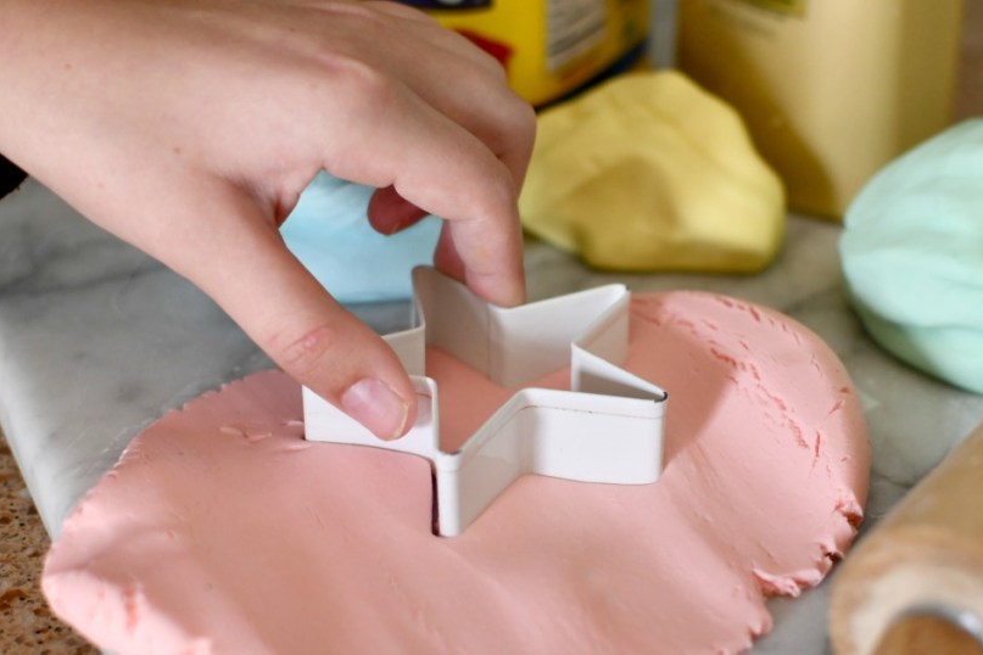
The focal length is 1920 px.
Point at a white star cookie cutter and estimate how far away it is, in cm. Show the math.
Pixel: (532, 414)
Endpoints: (302, 395), (664, 395)
Size in the image = 664 - 302 = 362 px
Actual size ≈ 7.7 cm
Depth = focal length · actual size / size in the image = 1920 · 7.7 / 362 = 40.8 cm
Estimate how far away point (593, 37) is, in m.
0.564
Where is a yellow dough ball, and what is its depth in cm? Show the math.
Pixel: (652, 182)
Endpoints: (535, 154), (785, 211)
Size in the image = √((785 - 535)² + (211 - 154)²) = 256 px
Actual size ≈ 6.7 cm
Depth = focal length · actual size / size in the image = 1920 · 6.7 / 256 = 50.2 cm
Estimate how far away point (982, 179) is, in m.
0.472
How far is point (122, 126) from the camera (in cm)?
38.3
